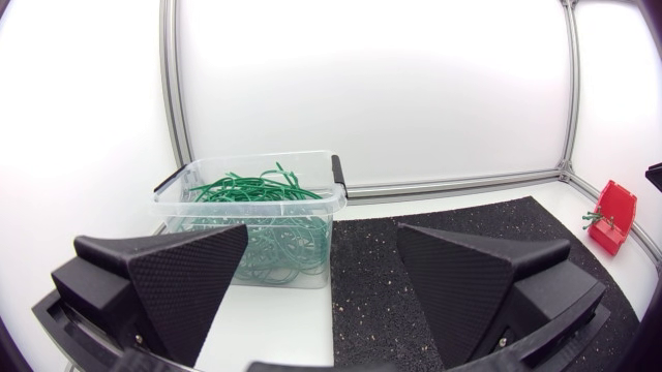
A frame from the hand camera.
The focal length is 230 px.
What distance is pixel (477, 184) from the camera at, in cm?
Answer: roughly 56.4 centimetres
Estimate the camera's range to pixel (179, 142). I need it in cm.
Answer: roughly 51.6 centimetres
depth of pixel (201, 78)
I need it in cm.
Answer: roughly 49.6 centimetres
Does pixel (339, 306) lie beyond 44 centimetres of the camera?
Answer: no
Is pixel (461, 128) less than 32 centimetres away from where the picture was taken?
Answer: no
